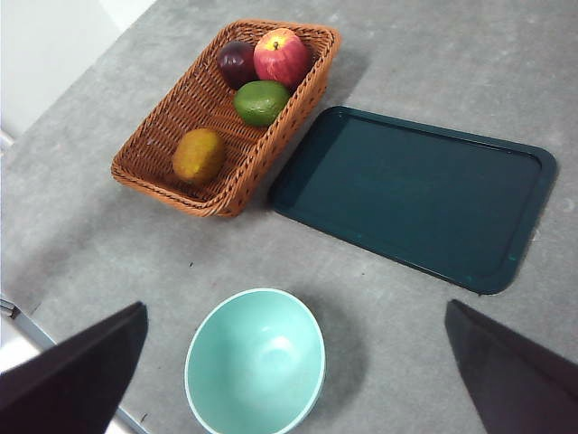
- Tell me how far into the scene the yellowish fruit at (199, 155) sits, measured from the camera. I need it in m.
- About 0.477 metres.
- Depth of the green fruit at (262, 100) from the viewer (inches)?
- About 19.1 inches.
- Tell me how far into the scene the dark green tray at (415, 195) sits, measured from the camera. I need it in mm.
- About 419 millimetres.
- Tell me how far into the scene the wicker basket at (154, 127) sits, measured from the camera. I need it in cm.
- About 52.9 centimetres.
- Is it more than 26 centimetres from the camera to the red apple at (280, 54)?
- Yes.
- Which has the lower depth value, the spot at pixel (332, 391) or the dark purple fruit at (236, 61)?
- The spot at pixel (332, 391).
